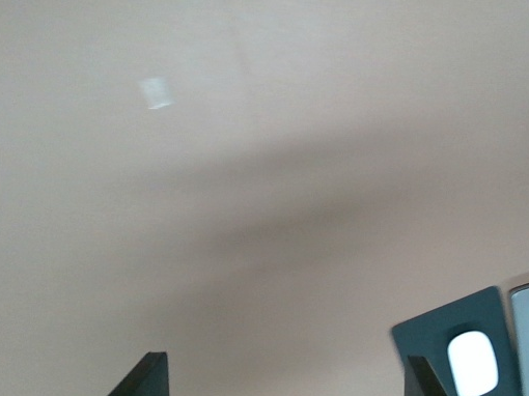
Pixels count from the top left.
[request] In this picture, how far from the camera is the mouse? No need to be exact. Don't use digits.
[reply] Twenty-two inches.
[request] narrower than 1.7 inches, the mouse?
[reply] Nope.
